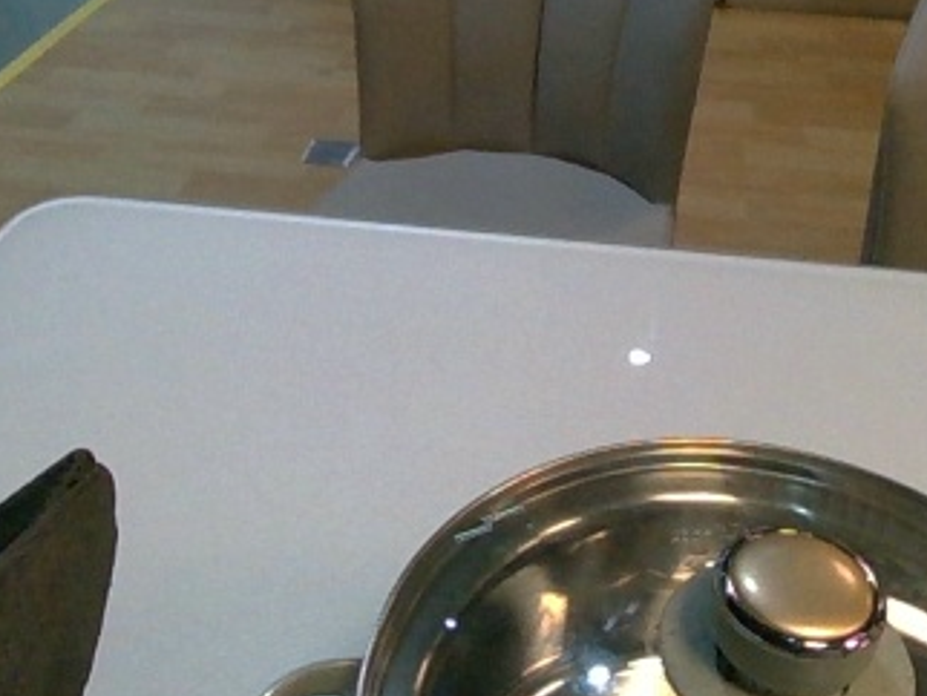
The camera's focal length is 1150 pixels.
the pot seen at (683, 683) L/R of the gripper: right
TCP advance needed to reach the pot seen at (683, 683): 131 mm
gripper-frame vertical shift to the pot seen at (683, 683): 181 mm down
